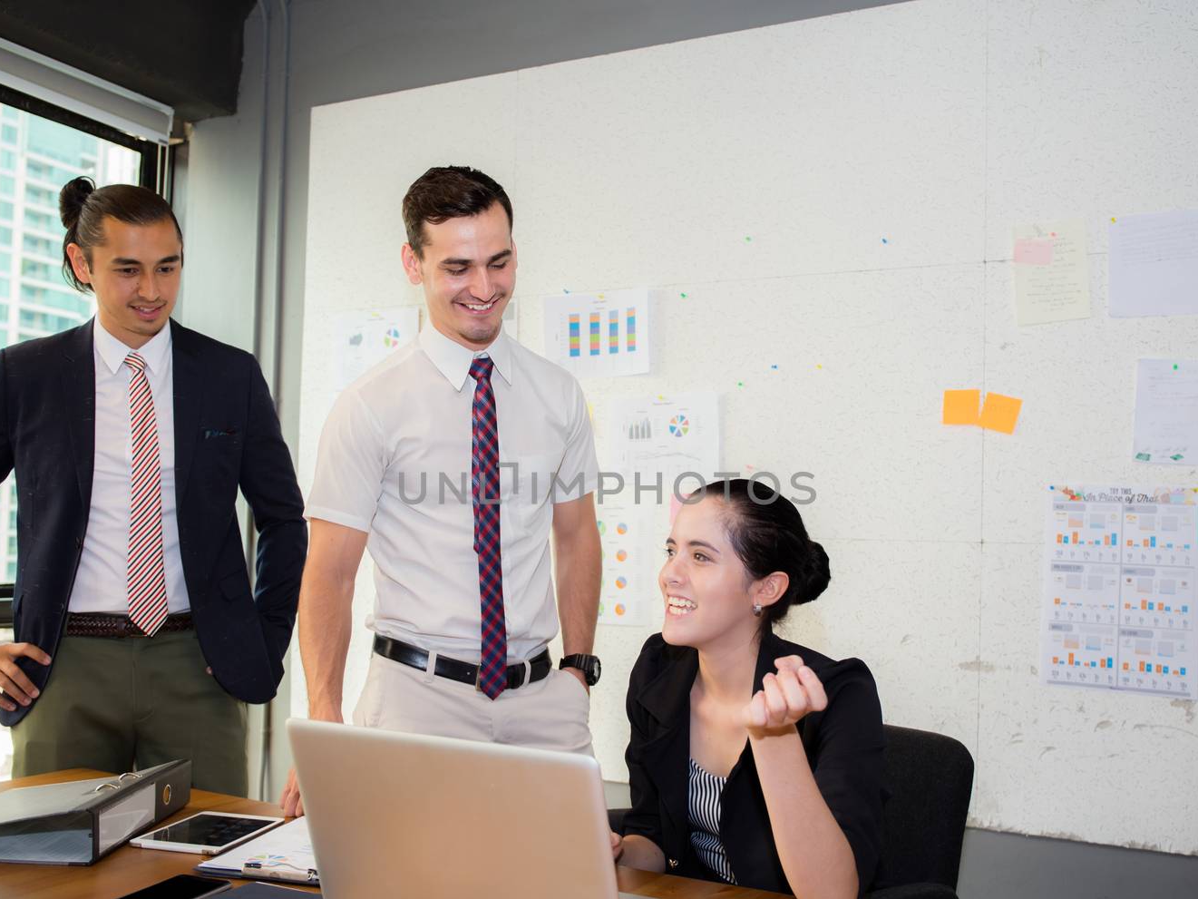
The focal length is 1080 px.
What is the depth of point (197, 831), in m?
1.551
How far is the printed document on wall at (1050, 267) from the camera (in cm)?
250.4
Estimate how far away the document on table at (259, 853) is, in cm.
142.3
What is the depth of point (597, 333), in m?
3.045
